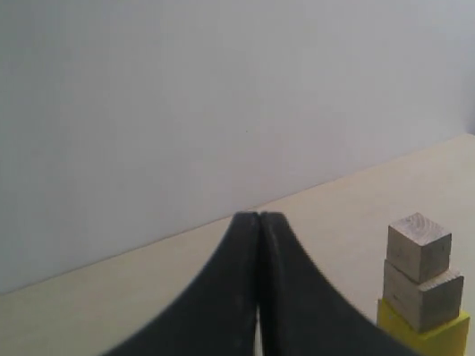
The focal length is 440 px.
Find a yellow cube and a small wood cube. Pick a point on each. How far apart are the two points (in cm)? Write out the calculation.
Yellow cube: at (444, 343), depth ≈ 41.0 cm
Small wood cube: at (418, 241), depth ≈ 38.1 cm
Difference in the image plane ≈ 10.7 cm
Depth difference = 41.0 − 38.1 = 2.9 cm
Straight-line distance = √(difference in the image plane² + depth difference²) = √(10.7² + 2.9²) = 11.1 cm
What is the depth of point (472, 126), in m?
1.16
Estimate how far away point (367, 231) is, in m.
0.78
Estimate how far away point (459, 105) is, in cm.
109.9
